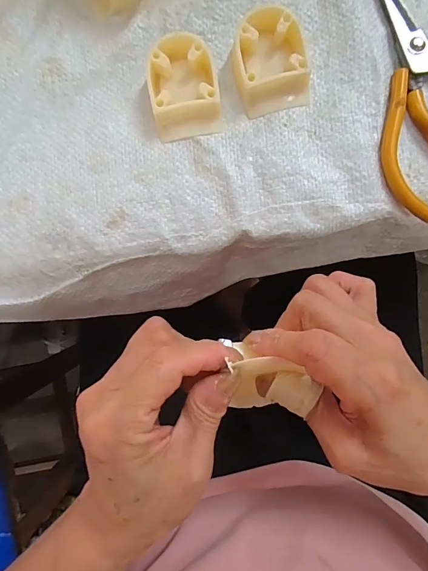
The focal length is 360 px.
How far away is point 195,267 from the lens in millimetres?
262

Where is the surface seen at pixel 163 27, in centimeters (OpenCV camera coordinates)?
(-3.6, -18.4, 25.5)

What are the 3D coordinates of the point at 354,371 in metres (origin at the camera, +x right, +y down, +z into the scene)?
(0.060, 0.037, 0.153)

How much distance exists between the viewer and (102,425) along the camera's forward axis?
5.81 inches

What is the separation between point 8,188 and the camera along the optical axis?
25.3 centimetres

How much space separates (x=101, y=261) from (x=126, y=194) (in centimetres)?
5.0

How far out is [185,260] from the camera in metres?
0.255

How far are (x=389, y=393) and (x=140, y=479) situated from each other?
11.3cm

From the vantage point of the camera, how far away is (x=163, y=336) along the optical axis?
0.176 metres

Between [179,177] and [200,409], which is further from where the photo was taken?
[179,177]

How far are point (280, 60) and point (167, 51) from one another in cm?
7.7

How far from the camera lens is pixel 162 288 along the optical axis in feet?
0.935

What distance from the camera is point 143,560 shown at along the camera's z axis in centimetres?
22.1

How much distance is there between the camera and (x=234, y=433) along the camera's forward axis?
347 mm

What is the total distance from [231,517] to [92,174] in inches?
9.85

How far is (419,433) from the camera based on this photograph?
159mm

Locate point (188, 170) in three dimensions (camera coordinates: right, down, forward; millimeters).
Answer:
(-17, -80, 249)

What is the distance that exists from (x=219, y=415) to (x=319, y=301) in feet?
0.252

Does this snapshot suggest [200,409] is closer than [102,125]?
Yes

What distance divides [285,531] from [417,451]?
0.106m
